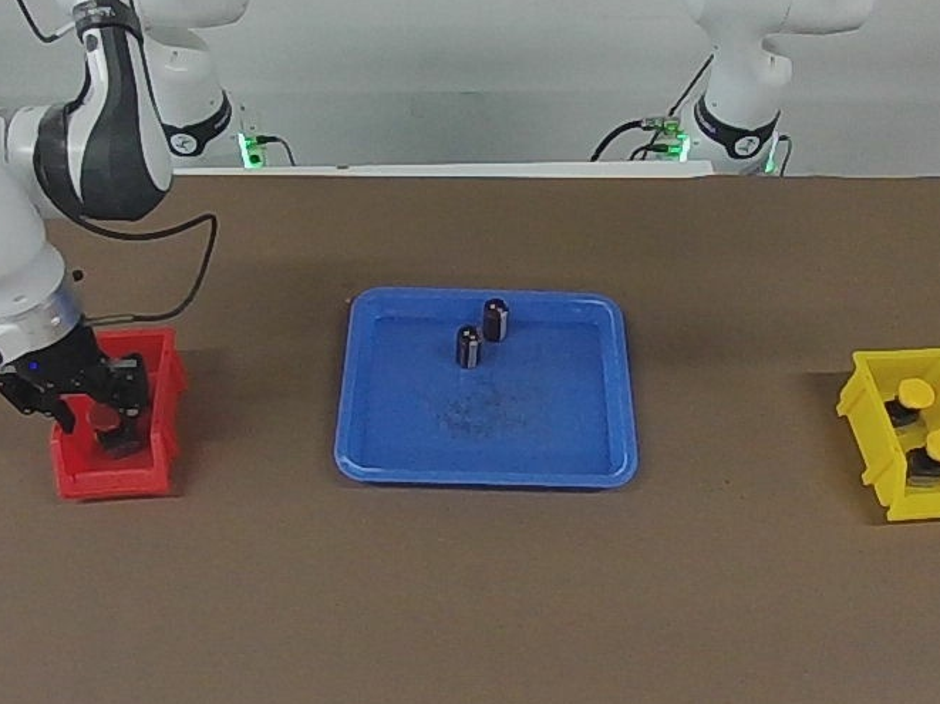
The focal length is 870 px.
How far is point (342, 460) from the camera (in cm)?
95.6
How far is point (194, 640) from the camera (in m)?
0.863
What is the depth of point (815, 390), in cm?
104.1
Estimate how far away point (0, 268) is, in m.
0.678
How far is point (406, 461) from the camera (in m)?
0.972
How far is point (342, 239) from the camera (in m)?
1.170
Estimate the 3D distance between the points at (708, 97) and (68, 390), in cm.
97.5
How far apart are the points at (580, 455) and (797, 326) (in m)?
0.338
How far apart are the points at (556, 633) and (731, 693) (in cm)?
17.5
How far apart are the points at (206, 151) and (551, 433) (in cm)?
69.2
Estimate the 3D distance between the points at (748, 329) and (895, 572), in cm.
32.8
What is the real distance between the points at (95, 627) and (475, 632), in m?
0.377
